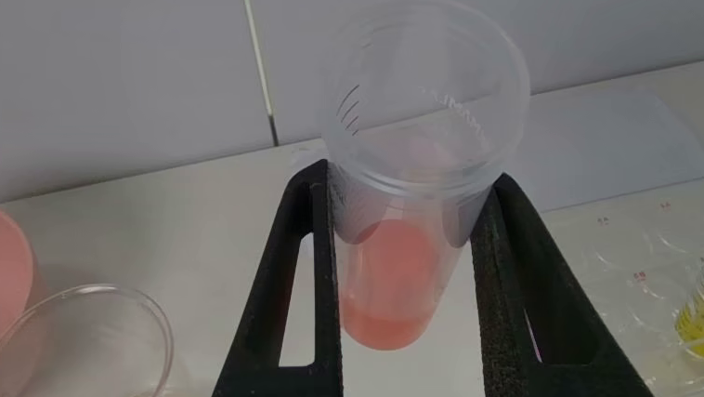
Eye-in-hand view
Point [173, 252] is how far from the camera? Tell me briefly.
I'd estimate 413 millimetres.
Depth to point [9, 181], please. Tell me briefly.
Estimated at 439 millimetres.
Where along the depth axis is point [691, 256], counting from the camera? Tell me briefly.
Roughly 377 millimetres.
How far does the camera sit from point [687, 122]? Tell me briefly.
Approximately 463 millimetres.
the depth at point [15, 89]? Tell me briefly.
Point [15, 89] sits about 385 millimetres away.
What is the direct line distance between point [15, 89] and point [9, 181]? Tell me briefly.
approx 86 millimetres
